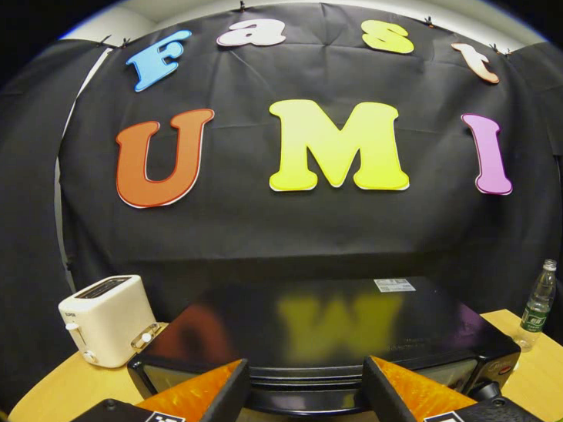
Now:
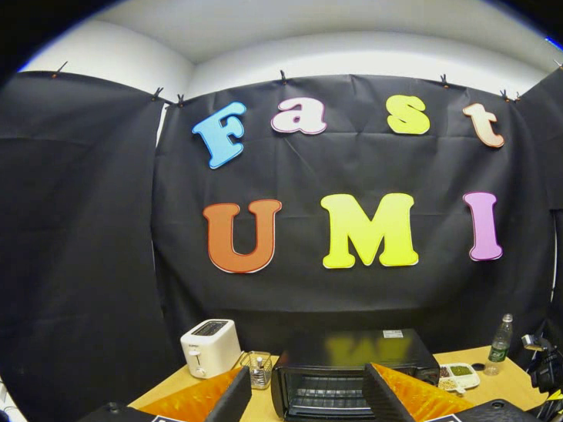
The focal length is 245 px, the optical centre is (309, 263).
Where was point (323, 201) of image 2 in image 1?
[273, 107]
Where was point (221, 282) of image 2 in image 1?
[131, 223]
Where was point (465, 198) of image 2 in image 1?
[464, 118]
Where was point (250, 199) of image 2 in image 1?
[175, 113]
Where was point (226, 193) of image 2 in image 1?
[148, 113]
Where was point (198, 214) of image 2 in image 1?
[110, 141]
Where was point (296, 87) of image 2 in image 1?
[255, 13]
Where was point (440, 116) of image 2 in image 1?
[425, 45]
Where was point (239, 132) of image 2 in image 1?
[177, 53]
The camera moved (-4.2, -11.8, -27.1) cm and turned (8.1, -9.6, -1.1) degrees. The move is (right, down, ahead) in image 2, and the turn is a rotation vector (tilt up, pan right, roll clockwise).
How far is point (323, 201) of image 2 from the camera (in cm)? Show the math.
In image 1: (273, 107)
Lens distortion: too large to triangulate
Depth by eye ≈ 80.6 cm
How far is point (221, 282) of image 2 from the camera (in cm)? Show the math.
In image 1: (131, 223)
Lens distortion: too large to triangulate
Depth by eye ≈ 83.6 cm
